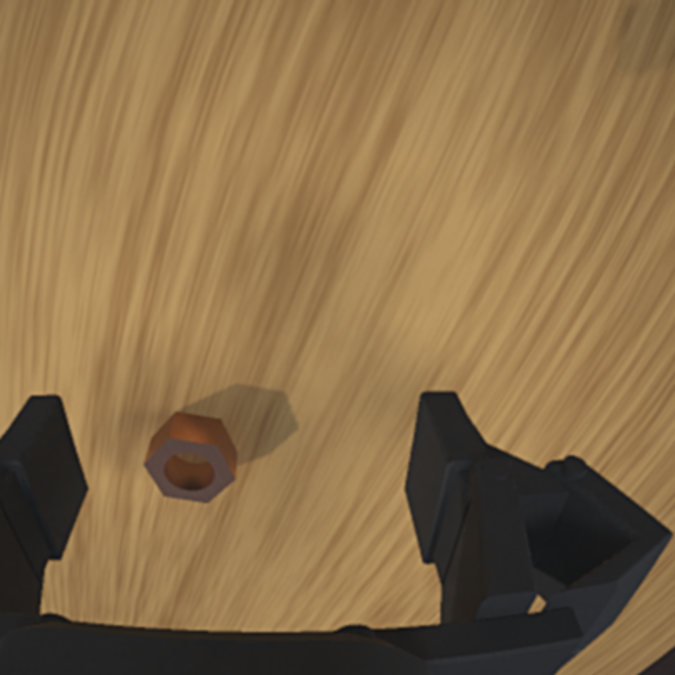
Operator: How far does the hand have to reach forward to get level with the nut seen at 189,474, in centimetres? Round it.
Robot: 11 cm
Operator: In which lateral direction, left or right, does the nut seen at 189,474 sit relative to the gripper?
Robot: left
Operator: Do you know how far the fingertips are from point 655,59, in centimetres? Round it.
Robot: 23 cm
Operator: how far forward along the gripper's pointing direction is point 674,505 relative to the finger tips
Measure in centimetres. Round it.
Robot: 12 cm
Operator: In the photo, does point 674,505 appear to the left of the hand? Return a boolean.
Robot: false
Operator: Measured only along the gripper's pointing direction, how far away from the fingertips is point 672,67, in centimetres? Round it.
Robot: 12 cm
